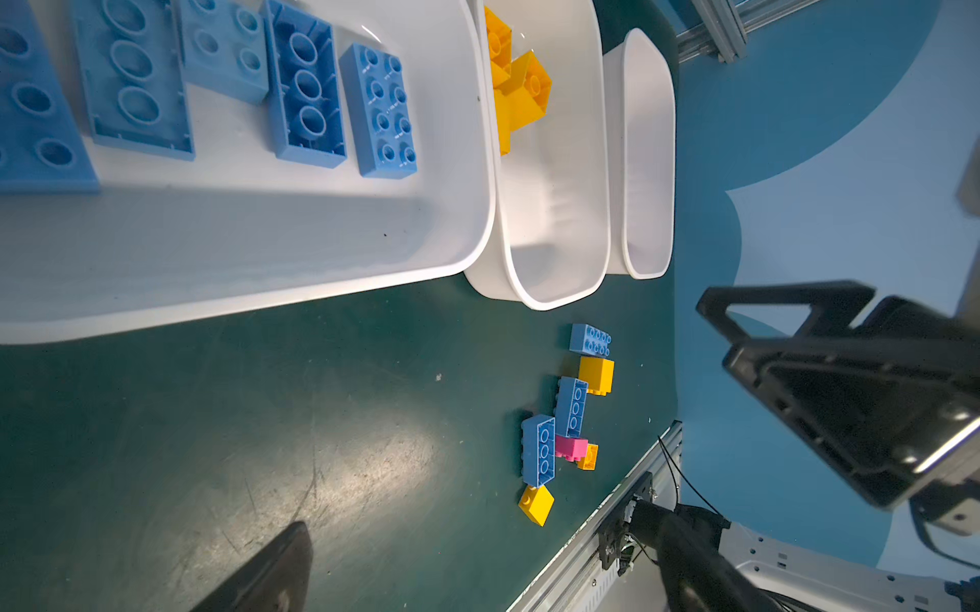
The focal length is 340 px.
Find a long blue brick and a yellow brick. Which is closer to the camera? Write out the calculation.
Long blue brick: at (304, 98), depth ≈ 17.8 cm
Yellow brick: at (593, 366), depth ≈ 43.5 cm
Depths: 17.8 < 43.5
Closer: long blue brick
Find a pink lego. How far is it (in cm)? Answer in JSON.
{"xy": [569, 447], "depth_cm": 39.4}
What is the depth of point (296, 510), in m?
0.21
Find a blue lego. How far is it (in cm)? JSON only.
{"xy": [369, 69], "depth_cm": 20.3}
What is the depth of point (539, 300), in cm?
26.4
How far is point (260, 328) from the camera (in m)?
0.19
